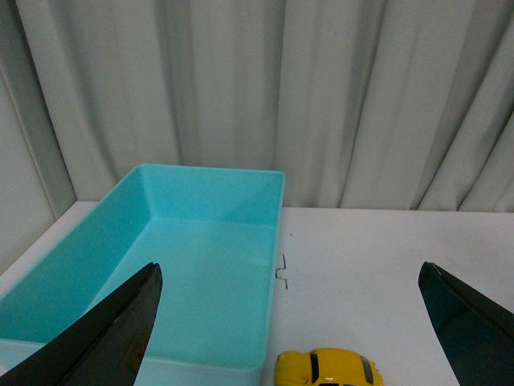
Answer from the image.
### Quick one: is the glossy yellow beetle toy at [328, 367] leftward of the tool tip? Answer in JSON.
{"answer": false}

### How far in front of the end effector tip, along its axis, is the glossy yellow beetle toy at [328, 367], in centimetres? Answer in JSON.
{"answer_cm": 10.1}

